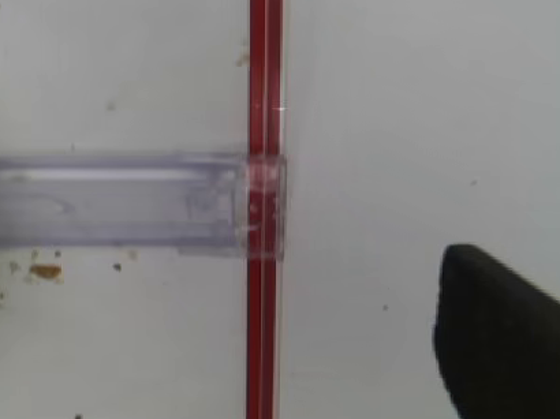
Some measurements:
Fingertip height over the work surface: 10.5 cm
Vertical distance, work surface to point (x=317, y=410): 0.0 cm
